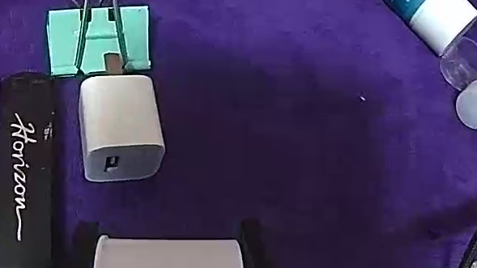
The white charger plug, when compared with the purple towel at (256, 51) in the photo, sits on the left.
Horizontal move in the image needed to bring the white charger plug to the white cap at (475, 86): right.
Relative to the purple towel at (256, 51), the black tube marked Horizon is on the left in the image.
